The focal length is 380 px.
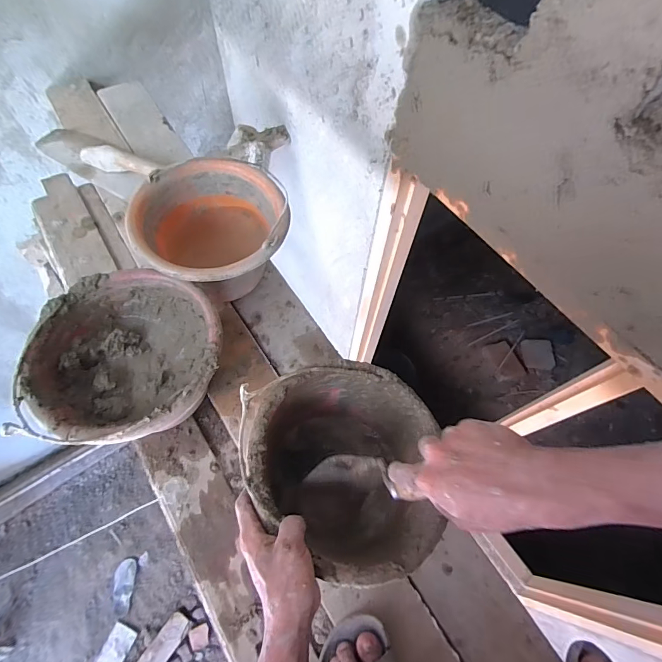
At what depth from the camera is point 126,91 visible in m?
1.045

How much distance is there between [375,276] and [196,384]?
0.739 meters

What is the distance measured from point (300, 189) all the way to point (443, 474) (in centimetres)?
112.4

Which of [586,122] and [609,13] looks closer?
[609,13]

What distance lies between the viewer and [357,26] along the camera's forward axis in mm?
706

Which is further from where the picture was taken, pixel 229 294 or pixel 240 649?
pixel 229 294

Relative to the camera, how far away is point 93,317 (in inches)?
23.42

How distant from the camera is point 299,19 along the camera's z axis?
84.5cm

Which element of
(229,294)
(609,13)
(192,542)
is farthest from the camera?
(229,294)

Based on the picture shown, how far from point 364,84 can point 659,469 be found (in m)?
0.782

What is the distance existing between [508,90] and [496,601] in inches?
27.67

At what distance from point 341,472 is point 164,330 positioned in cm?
36.7

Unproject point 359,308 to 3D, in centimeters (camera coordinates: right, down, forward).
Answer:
(10.2, -7.9, 135.3)

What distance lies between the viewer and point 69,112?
1.047 m

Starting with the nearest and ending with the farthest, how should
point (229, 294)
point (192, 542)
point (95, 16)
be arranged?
point (192, 542)
point (229, 294)
point (95, 16)

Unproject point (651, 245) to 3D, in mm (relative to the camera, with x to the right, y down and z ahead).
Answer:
(383, -102, 457)

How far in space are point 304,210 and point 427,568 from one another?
1.093 meters

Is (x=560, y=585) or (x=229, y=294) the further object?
(x=560, y=585)

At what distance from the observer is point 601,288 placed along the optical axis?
21.30 inches

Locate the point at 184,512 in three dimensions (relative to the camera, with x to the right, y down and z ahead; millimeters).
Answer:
(-220, 272, 572)

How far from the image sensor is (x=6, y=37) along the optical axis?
970 mm

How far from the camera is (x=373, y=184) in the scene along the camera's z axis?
886 millimetres

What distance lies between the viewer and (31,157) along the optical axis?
119.7 cm
